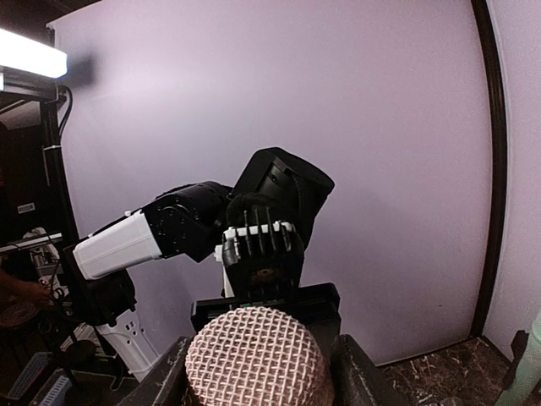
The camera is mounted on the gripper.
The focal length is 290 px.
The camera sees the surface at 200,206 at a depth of 25.5 cm.
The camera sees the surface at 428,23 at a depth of 47.5 cm.
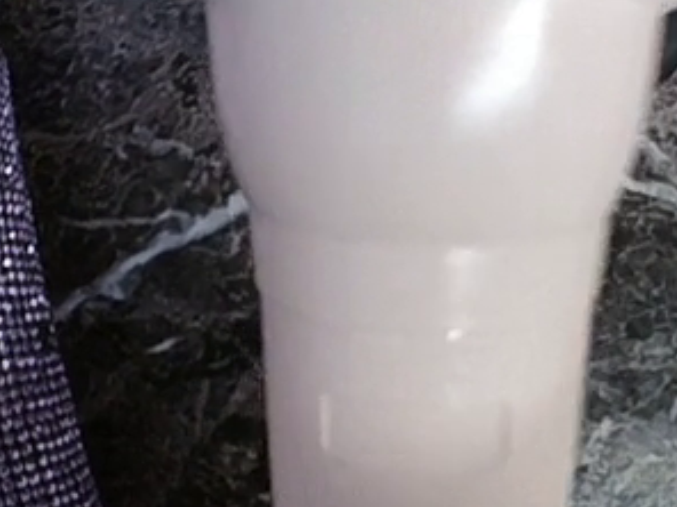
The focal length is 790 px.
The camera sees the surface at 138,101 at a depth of 15.3 cm.
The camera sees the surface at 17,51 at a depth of 15.3 cm.
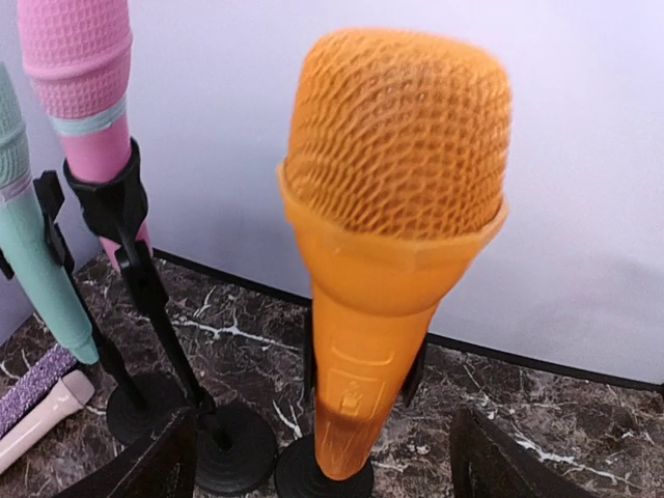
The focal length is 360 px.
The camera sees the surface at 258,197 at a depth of 49.5 cm.
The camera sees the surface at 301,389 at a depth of 43.2 cm.
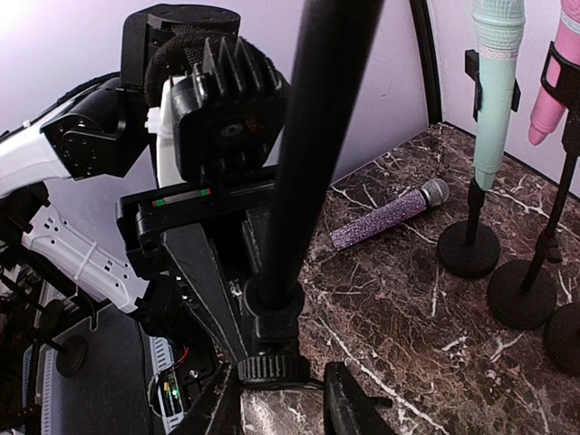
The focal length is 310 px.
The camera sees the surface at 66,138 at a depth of 18.5 cm.
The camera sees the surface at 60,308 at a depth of 68.4 cm.
